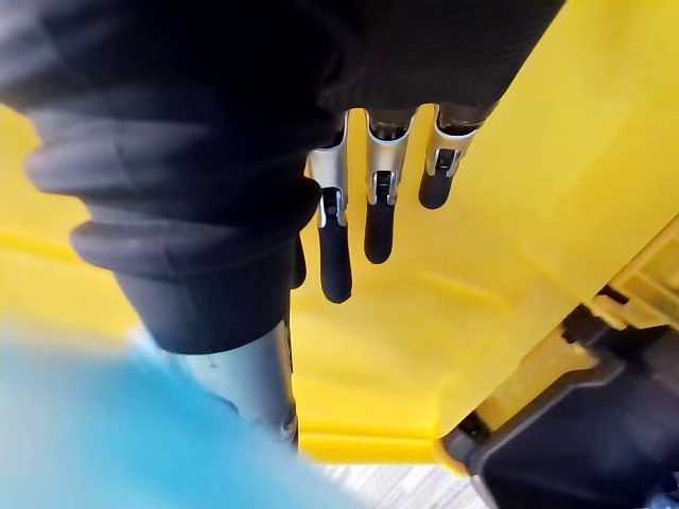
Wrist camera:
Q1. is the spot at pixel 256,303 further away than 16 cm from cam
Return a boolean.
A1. false

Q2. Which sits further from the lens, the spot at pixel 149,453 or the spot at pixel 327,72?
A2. spot at pixel 149,453

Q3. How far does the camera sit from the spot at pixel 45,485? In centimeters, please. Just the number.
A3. 7.3

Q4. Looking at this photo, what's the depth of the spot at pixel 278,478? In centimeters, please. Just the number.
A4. 8.5

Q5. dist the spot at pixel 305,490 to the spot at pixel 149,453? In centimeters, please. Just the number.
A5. 4.4

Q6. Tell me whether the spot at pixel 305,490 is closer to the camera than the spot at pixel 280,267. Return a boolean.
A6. false

